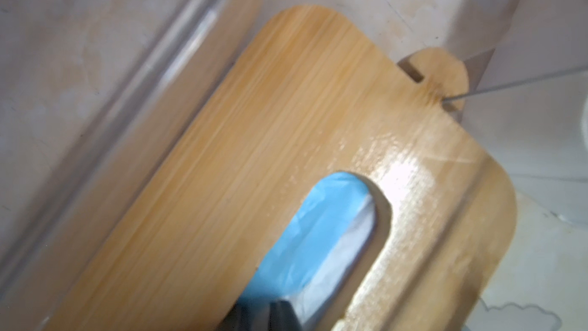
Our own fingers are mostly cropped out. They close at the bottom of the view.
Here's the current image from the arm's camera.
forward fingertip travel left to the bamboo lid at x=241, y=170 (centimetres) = 1.2
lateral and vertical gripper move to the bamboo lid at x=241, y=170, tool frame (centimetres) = 0.4 left, 4.6 up
